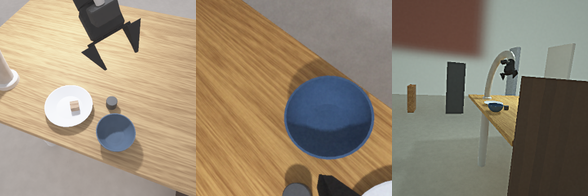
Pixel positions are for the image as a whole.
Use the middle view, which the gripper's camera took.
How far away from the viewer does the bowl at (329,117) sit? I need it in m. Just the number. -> 0.340
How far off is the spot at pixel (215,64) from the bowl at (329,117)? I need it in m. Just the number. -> 0.232
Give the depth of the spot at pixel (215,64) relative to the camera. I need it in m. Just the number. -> 0.412
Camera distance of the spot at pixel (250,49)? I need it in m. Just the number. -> 0.411
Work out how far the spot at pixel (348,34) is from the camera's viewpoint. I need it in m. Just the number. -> 1.230
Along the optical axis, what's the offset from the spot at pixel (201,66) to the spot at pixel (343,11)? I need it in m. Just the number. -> 0.867
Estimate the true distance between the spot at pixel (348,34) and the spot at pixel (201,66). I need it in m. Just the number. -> 0.970
